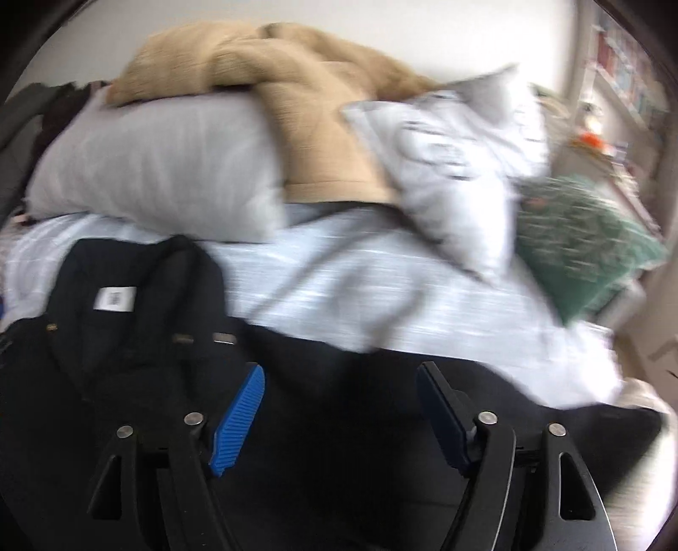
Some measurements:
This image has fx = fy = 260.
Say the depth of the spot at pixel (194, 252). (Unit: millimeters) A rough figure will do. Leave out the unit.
288
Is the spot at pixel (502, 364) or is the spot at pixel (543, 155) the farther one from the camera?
spot at pixel (543, 155)
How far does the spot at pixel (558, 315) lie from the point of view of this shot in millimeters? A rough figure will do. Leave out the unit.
368
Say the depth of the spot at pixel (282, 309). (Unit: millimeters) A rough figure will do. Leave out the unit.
320
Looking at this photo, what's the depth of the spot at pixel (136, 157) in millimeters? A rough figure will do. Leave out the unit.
250
